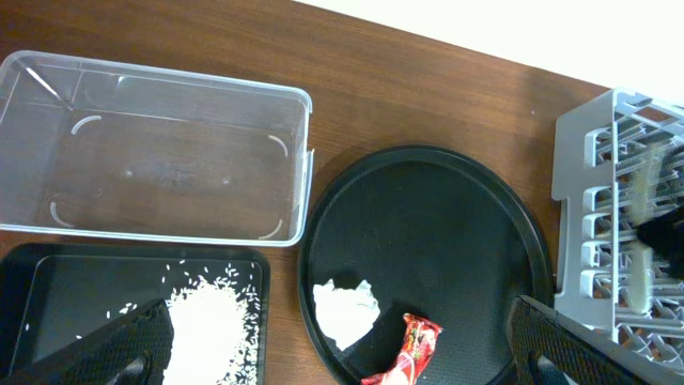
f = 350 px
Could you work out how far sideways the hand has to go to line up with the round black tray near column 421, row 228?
10.9 centimeters to the right.
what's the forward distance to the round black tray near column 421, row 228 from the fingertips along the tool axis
Roughly 35.5 centimeters.
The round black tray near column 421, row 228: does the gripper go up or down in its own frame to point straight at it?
Down.
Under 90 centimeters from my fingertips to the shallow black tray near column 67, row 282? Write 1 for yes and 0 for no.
1
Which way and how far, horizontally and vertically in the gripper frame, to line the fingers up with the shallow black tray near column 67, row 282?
31.4 centimeters to the left and 19.0 centimeters down.
